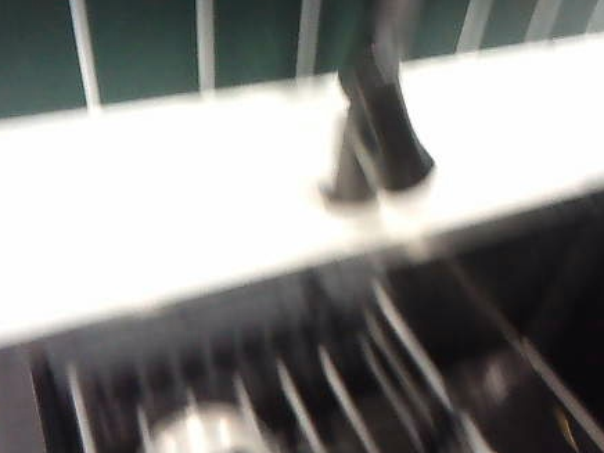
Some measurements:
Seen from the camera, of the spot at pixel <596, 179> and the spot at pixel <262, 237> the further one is the spot at pixel <596, 179>.
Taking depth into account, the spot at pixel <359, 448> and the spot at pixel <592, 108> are 41.0 cm apart.
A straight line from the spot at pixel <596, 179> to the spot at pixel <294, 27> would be 28.2 cm long.
